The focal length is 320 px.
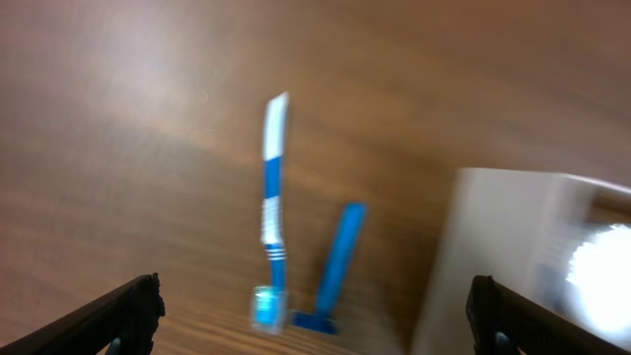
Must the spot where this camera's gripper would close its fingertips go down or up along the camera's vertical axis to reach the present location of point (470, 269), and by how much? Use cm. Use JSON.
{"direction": "down", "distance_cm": 3.4}

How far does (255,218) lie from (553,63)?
0.951ft

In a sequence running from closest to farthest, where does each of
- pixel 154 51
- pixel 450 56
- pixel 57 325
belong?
pixel 57 325 → pixel 154 51 → pixel 450 56

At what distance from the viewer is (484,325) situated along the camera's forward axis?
0.086 metres

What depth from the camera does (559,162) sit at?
28.5 cm

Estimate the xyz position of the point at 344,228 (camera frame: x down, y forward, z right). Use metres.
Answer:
(0.040, 0.260, 0.023)

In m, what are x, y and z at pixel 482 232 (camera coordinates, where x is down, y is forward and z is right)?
(0.040, 0.237, 0.124)

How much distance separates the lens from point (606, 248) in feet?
0.701

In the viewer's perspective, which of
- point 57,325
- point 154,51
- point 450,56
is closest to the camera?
point 57,325

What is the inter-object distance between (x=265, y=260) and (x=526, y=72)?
27.6 centimetres

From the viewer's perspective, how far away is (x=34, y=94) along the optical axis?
0.770ft

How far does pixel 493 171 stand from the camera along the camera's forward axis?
25.0cm

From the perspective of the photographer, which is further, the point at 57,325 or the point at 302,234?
the point at 302,234

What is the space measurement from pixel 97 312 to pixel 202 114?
0.200 m

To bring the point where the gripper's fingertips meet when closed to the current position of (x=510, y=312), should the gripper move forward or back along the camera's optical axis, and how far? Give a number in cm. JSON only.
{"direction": "back", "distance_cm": 2.0}

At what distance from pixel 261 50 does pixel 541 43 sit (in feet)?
0.789

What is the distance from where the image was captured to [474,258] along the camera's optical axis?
236 millimetres

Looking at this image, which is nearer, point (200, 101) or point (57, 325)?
point (57, 325)

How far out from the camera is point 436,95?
0.268 meters

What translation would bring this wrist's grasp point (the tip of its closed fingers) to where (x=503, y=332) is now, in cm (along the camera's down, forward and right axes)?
(0.5, -1.6, 4.7)

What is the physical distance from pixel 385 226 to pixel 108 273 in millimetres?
226

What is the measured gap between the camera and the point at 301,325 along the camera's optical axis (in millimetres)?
269

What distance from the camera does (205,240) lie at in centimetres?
25.6

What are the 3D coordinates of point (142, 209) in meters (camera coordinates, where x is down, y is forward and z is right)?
(0.024, 0.249, -0.136)

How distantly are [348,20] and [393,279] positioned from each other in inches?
8.63

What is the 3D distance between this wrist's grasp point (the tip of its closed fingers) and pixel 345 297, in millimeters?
192
